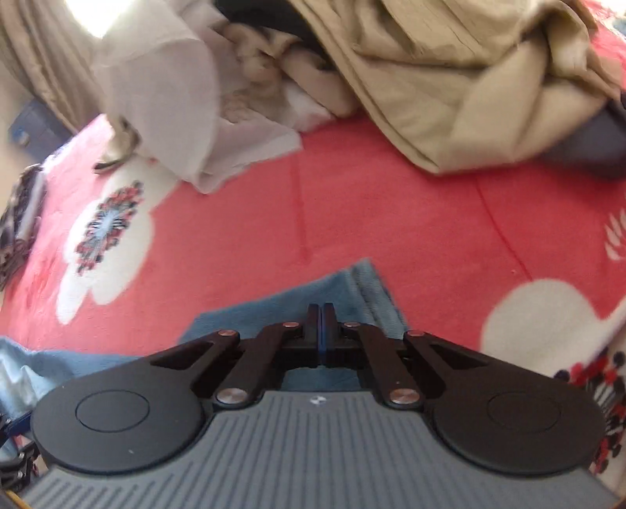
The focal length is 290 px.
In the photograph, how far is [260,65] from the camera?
0.19m

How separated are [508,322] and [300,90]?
22.6 cm

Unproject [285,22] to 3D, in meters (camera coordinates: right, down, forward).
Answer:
(-0.028, -0.184, 0.169)

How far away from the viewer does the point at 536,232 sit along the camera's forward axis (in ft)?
0.47

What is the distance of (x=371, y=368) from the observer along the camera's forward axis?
0.237 feet

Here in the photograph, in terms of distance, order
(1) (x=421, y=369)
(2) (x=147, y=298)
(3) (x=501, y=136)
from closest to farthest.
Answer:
(1) (x=421, y=369)
(3) (x=501, y=136)
(2) (x=147, y=298)

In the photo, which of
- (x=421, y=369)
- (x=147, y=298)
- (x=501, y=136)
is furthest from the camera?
(x=147, y=298)

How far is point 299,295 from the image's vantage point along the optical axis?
15.1 cm

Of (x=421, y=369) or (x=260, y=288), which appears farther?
(x=260, y=288)

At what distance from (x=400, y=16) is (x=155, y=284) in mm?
294

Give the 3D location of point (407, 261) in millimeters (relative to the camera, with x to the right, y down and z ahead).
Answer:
(49, 2, 160)

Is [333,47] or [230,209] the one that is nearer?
[333,47]

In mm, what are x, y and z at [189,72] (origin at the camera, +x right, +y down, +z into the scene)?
(-100, -143, 172)

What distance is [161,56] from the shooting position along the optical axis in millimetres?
160

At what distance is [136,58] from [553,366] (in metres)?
0.36

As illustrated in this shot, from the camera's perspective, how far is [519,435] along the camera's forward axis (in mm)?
41

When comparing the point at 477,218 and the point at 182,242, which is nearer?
the point at 477,218

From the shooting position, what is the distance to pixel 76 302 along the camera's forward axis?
235mm

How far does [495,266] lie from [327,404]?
0.13 m

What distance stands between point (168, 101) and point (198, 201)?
0.10 meters

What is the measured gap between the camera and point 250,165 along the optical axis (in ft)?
0.79

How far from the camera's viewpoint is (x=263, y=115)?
0.725 ft

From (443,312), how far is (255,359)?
10.5 centimetres
